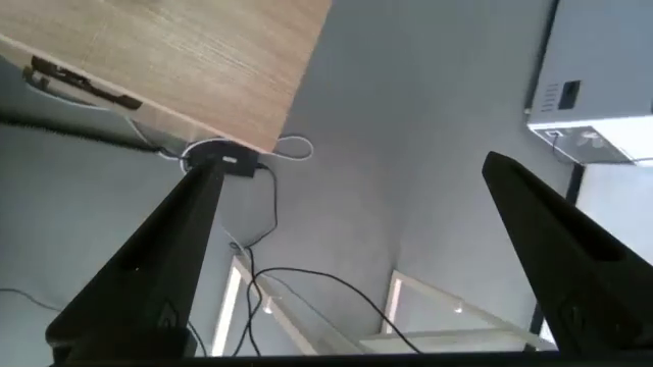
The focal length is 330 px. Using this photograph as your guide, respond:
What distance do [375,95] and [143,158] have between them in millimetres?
818

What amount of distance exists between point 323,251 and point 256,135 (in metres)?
0.914

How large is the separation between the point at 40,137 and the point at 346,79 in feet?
2.999

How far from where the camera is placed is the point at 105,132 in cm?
91.2

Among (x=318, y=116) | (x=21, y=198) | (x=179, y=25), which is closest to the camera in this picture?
(x=179, y=25)

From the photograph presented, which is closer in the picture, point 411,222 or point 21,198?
point 21,198

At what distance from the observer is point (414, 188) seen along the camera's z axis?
1389 millimetres

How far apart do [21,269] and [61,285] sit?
0.101 meters

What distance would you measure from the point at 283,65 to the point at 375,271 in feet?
3.685

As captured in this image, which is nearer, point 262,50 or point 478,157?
point 262,50

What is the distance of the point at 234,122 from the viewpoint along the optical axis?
0.369m

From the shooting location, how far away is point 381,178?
1.308 meters

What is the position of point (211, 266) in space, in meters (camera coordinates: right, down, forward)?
(-0.368, 0.276, 1.068)

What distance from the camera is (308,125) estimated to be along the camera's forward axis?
114.6cm

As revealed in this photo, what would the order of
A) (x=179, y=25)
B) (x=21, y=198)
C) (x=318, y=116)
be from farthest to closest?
(x=318, y=116), (x=21, y=198), (x=179, y=25)

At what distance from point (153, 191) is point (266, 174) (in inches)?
13.49

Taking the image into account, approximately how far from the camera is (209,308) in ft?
3.550

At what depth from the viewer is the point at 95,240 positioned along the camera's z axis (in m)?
0.933

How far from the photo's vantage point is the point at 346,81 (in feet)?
3.910

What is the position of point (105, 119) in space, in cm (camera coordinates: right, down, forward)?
(-60.6, -16.9, 90.8)

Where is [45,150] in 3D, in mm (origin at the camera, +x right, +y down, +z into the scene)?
(-727, -80, 852)

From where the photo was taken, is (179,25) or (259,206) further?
(259,206)

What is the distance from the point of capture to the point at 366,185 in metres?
1.283
